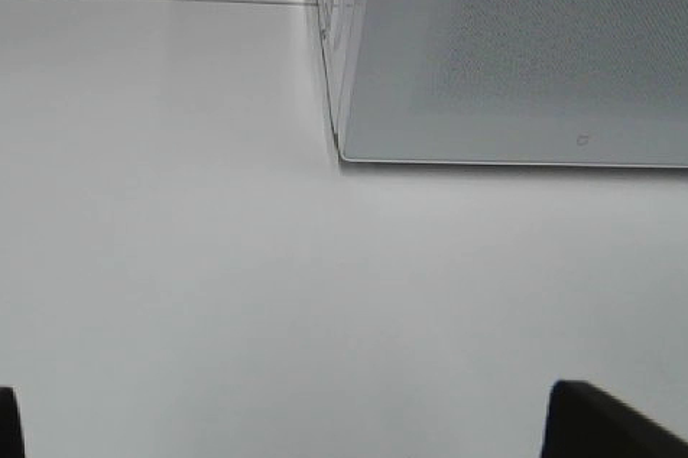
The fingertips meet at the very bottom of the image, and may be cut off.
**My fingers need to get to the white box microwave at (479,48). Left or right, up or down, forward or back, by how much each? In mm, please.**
right: 128, up: 30, forward: 364

